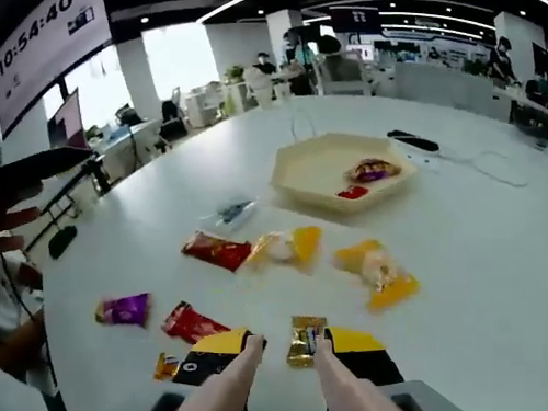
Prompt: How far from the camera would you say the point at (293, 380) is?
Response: 13 cm.

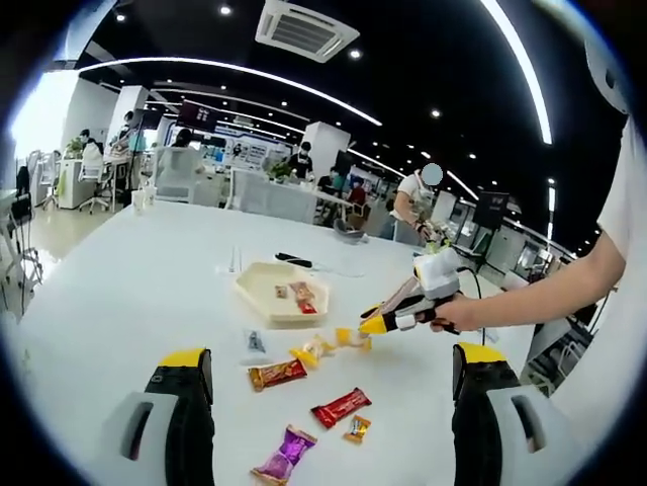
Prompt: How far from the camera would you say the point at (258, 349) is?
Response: 29 cm.

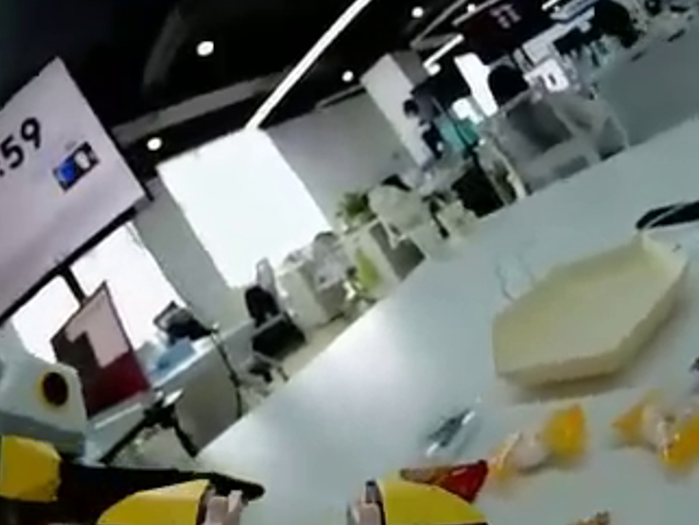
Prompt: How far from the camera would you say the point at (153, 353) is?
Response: 262 cm.

